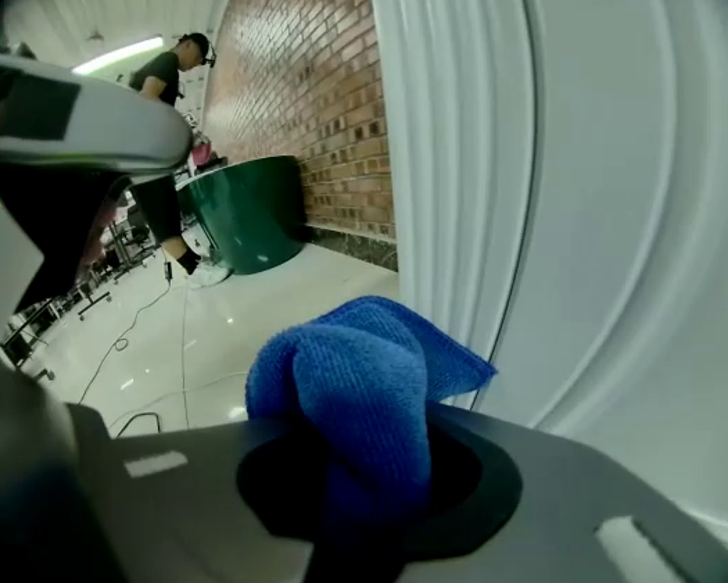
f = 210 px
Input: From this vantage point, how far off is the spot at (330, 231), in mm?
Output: 1030 millimeters.
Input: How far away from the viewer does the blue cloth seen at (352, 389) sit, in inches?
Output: 2.7 inches.
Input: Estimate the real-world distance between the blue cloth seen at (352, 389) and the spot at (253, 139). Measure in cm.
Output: 203.2 centimeters.
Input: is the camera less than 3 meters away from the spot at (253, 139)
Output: Yes.
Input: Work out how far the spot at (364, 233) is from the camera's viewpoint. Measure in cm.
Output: 84.6 centimeters.
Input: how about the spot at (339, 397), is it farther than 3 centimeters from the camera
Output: Yes.
